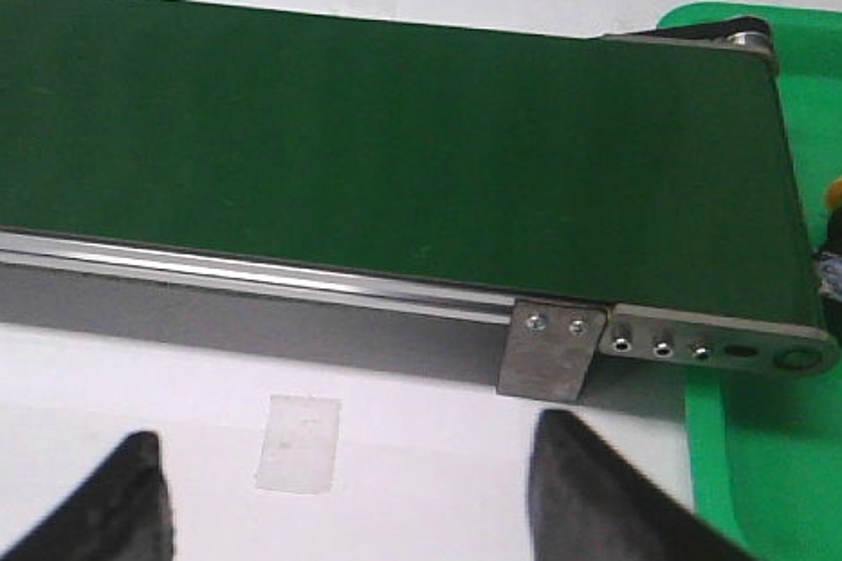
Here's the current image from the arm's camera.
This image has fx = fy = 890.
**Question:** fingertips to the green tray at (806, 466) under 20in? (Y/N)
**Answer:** Y

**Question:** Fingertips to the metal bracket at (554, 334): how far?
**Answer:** roughly 9.3in

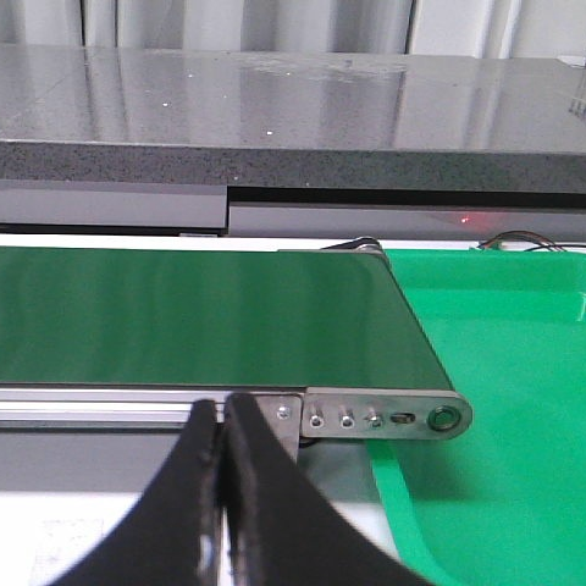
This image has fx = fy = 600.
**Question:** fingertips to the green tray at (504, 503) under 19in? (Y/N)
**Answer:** Y

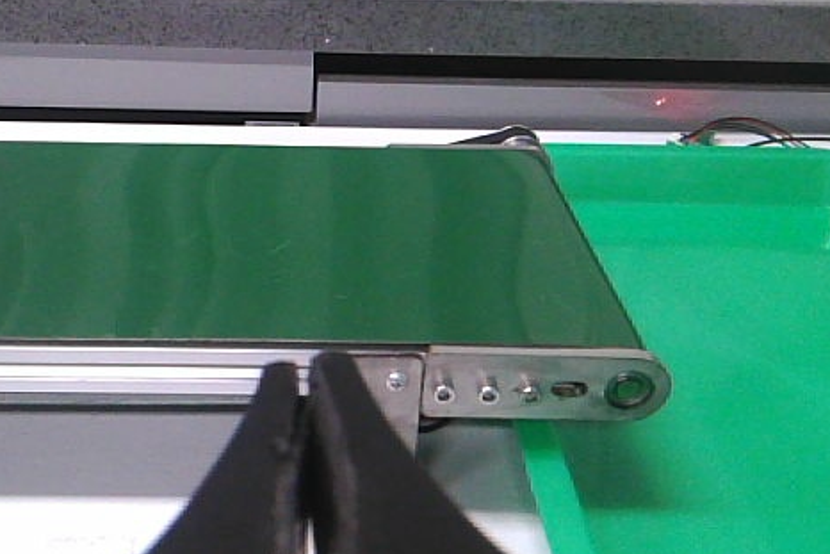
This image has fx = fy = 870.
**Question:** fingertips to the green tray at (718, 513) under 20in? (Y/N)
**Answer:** Y

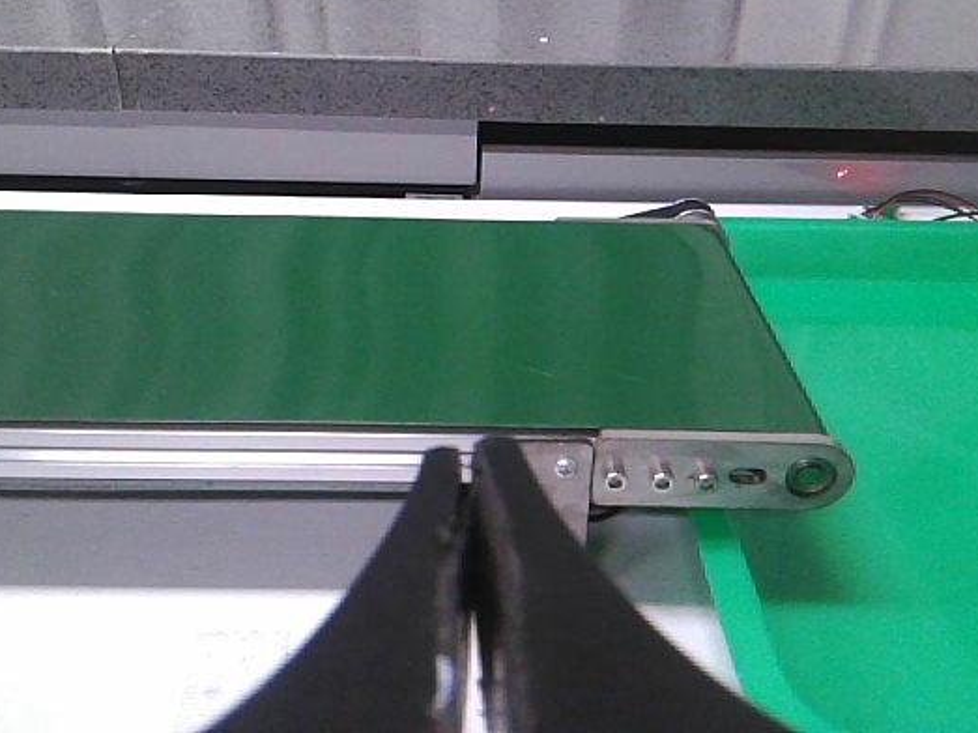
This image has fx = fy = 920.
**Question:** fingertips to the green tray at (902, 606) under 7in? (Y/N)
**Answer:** N

